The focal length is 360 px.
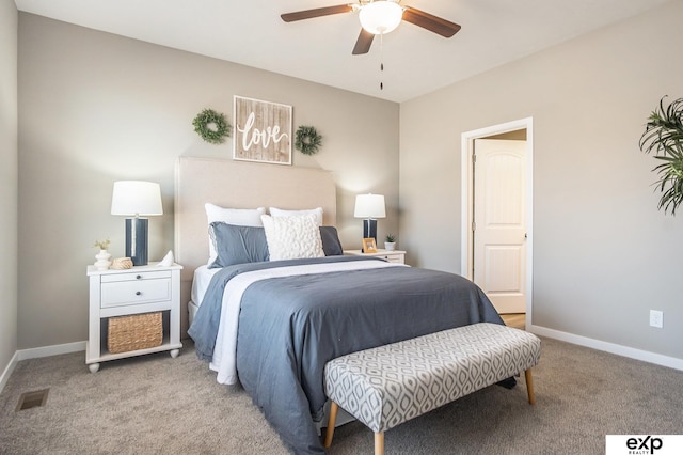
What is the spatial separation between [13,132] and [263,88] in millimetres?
2129

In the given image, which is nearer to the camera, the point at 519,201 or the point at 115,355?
the point at 115,355

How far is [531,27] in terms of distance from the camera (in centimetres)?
302

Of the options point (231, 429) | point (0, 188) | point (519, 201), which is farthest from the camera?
point (519, 201)

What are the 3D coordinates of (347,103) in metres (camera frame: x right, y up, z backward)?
(0.07, 1.53, -4.49)

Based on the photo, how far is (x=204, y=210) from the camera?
339 cm

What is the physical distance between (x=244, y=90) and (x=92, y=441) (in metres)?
3.17

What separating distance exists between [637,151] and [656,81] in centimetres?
52

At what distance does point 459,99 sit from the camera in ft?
13.8

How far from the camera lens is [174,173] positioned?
3375mm

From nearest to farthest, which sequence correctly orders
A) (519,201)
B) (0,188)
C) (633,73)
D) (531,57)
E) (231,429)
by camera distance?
(231,429) → (0,188) → (633,73) → (531,57) → (519,201)

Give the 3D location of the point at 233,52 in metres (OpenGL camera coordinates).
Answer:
(-1.03, 1.67, -3.48)

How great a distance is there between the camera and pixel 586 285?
3.17m

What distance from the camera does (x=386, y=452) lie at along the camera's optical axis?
67.2 inches

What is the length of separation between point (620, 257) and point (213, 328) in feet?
10.5

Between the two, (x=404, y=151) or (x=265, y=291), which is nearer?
(x=265, y=291)

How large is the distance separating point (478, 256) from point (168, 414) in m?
3.46

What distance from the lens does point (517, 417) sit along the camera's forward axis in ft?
6.55

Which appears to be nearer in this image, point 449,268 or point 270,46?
point 270,46

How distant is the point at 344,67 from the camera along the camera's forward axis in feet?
12.5

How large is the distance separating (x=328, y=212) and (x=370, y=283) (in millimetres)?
2110

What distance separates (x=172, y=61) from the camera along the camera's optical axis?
3379 mm

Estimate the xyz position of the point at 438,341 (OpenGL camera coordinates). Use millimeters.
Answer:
(522, -614, -1972)
